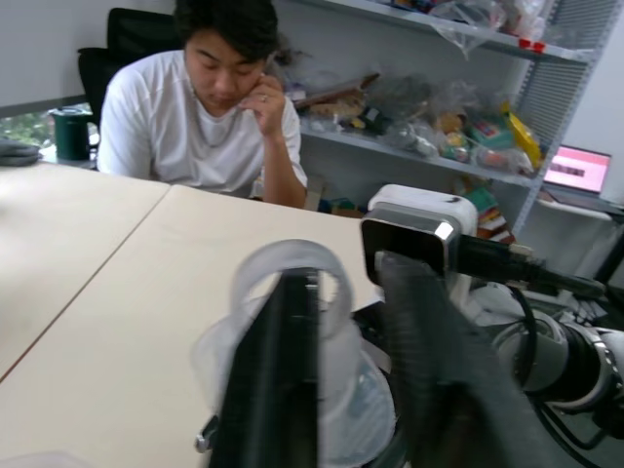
is point (208, 146) nearer to camera compared to point (530, 32) -> Yes.
Locate a seated person with one point. -> (211, 108)
